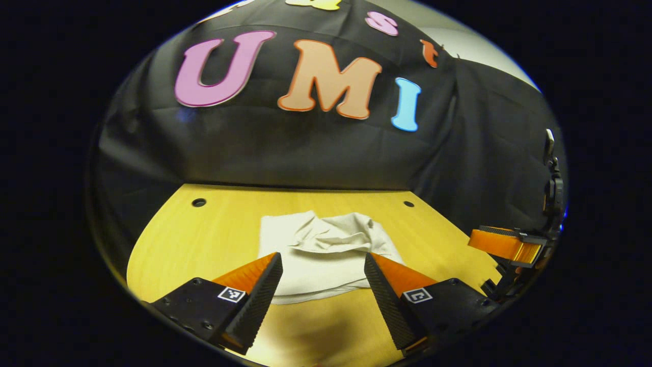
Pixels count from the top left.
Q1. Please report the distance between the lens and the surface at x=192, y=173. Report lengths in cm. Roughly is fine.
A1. Depth: 44 centimeters.

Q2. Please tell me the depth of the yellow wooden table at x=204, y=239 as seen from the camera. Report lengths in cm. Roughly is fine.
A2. 32 centimeters from the camera.

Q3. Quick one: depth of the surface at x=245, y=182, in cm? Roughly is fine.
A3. I'd estimate 53 centimeters.

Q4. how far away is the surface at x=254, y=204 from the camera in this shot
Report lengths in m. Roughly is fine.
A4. It's 0.52 meters away.

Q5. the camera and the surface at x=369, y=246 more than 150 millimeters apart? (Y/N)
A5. Y

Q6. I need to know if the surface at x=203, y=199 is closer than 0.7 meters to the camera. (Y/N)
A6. Y

